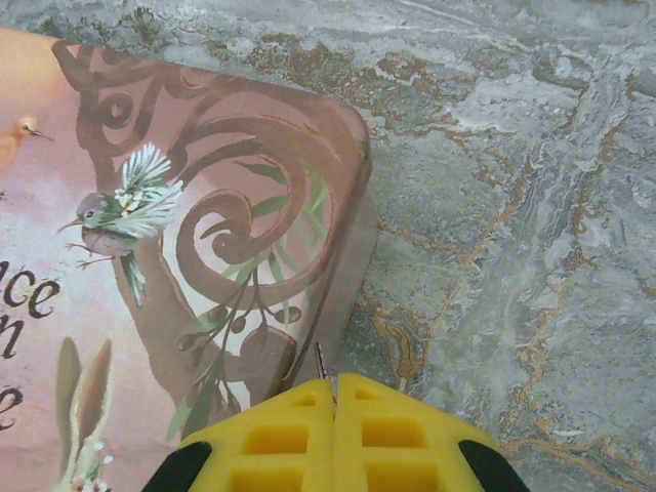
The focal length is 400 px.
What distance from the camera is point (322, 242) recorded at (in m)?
0.098

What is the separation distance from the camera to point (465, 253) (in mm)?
174

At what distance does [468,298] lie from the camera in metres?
0.169

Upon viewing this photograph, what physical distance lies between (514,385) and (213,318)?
0.408ft

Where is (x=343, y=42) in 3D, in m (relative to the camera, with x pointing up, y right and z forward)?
(0.109, 0.007, 0.213)

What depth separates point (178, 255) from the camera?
0.329ft

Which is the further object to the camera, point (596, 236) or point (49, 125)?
point (596, 236)

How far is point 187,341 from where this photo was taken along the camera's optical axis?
0.094 metres

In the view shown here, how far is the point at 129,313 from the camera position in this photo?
0.320ft

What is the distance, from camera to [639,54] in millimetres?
182

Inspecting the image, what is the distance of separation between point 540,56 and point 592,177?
6.5 cm

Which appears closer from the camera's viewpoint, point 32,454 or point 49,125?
point 32,454

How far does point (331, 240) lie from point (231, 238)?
0.025 m

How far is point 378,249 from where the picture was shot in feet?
0.594

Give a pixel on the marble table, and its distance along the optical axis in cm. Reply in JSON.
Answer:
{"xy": [511, 205], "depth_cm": 17.5}

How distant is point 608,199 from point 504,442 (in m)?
0.110

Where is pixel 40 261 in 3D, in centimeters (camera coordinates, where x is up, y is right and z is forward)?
(-0.4, -7.5, 10.2)

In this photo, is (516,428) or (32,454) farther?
(516,428)
